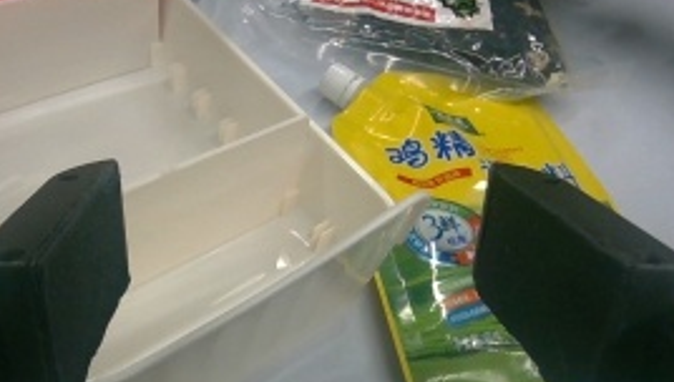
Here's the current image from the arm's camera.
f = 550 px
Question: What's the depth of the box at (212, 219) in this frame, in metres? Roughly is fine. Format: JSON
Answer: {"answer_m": 0.22}

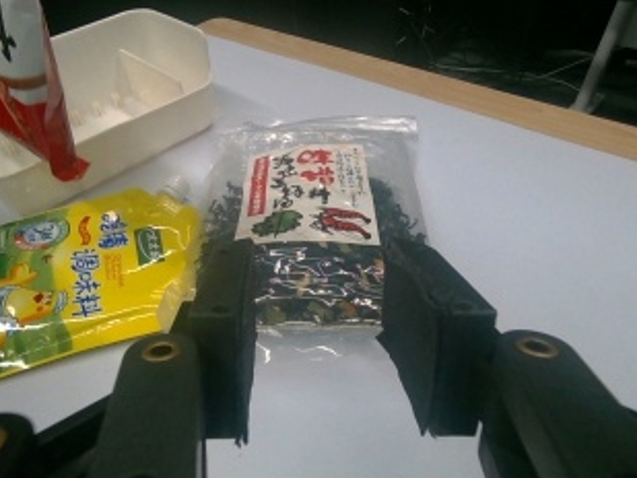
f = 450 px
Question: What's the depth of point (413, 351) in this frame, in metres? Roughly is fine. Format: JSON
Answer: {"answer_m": 0.08}

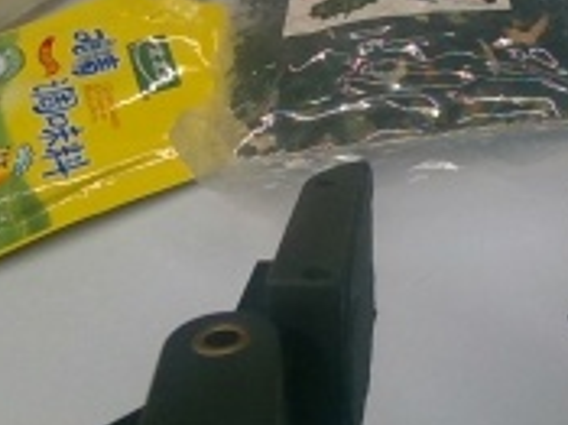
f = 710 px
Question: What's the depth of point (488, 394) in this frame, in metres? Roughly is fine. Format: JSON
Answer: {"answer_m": 0.22}

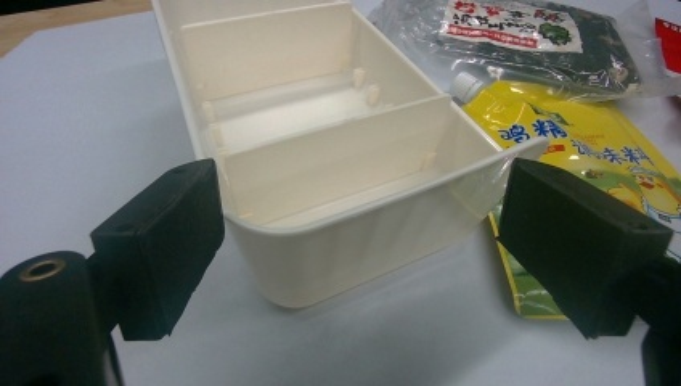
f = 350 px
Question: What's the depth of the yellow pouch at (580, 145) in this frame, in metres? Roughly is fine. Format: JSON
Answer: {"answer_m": 0.24}

